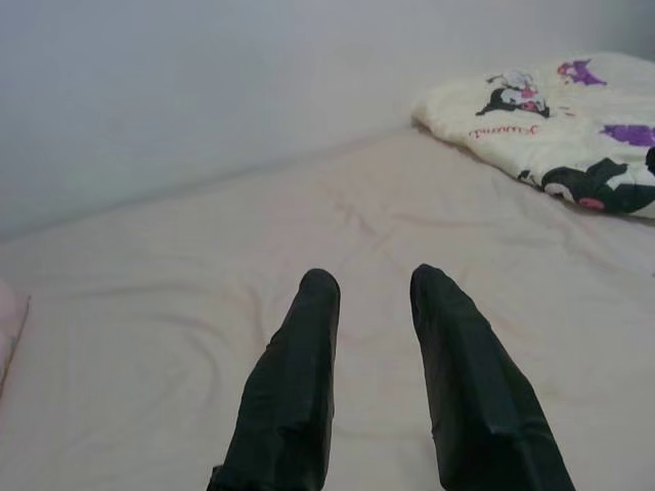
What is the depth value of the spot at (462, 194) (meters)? 0.791 m
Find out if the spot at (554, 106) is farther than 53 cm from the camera Yes
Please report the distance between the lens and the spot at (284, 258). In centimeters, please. 70.6 cm
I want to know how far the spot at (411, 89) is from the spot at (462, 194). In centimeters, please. 35.8 cm
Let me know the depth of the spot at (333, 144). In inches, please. 39.8 in
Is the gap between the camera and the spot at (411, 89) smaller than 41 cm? No
